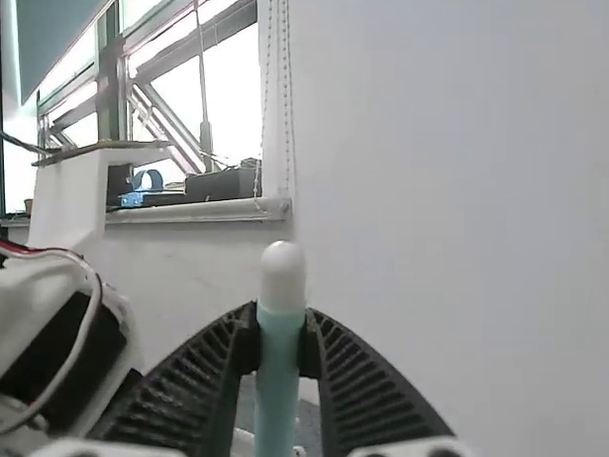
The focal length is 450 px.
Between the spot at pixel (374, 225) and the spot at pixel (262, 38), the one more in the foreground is the spot at pixel (374, 225).
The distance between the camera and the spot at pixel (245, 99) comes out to 856 millimetres.
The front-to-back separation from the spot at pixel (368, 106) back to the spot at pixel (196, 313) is 268 millimetres.
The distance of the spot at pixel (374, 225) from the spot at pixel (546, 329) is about 197 millimetres.
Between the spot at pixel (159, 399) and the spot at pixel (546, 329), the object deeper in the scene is the spot at pixel (546, 329).
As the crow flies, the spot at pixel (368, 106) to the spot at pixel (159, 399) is 460 millimetres.
